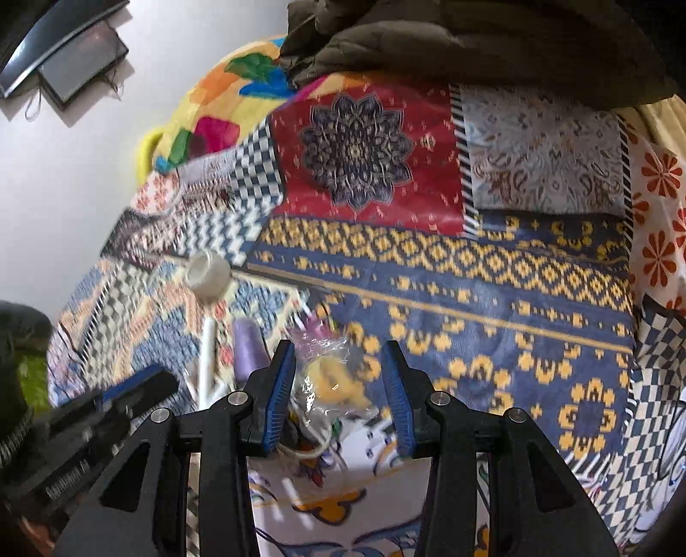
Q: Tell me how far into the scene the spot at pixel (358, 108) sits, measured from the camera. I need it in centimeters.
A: 20.4 centimeters
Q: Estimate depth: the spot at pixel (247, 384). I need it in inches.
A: 3.4 inches
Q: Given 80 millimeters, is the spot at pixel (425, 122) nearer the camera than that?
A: no
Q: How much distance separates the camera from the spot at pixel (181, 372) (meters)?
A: 0.179 meters
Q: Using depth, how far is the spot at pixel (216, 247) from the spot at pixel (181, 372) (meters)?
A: 0.120 meters
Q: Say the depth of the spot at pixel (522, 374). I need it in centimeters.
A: 10.0 centimeters
